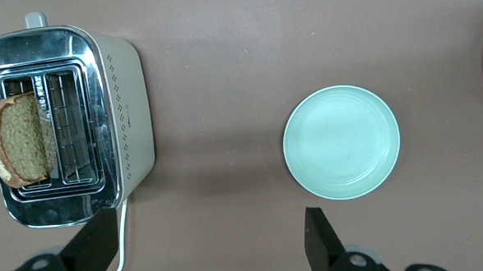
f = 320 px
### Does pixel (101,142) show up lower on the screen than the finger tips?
no

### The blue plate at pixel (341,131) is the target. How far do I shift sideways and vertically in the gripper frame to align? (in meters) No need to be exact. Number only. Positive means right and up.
0.20, -0.04

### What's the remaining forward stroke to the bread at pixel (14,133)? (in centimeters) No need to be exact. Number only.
19

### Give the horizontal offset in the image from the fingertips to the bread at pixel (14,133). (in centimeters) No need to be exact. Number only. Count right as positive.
-24

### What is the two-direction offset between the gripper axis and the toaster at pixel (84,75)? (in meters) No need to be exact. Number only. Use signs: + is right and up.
-0.17, 0.06

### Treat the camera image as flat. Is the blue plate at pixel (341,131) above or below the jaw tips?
above

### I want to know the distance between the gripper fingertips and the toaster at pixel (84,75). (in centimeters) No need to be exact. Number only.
28

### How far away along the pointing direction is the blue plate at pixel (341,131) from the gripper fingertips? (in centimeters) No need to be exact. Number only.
39

